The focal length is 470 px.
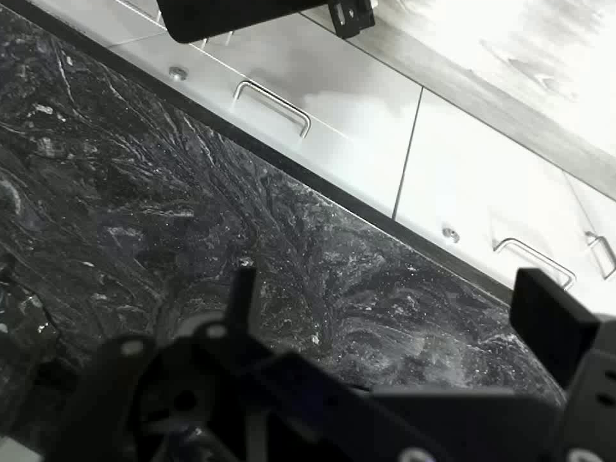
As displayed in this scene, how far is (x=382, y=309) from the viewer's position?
1.849 ft

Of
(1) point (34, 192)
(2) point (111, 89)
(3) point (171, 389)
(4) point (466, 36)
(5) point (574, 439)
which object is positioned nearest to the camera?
(5) point (574, 439)

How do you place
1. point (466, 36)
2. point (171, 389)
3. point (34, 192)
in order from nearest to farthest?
point (171, 389)
point (466, 36)
point (34, 192)

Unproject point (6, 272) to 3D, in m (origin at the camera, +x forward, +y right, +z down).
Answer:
(0.736, -0.480, 0.066)

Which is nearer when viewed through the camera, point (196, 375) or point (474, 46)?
point (196, 375)

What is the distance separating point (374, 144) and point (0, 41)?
1.514 feet

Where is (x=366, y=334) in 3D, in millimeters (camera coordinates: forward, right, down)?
(585, 72, 129)

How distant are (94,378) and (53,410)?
867 millimetres

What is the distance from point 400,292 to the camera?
549 millimetres

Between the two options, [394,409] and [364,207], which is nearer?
[394,409]

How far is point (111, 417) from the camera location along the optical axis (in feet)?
0.28

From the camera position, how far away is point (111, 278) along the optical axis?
675mm

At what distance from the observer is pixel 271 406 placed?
0.287 ft

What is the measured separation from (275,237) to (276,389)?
47.5cm

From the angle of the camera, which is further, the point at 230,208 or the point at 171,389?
the point at 230,208

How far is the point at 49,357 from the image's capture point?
78.9 cm

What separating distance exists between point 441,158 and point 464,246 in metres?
0.10

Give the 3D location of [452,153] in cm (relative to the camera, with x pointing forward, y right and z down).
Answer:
(53.1, 16.1, -8.7)

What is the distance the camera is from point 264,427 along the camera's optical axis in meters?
0.10

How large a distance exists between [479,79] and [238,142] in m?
0.27

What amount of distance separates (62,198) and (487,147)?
21.62 inches

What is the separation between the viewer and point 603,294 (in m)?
0.51

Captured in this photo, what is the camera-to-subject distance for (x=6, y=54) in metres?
0.56
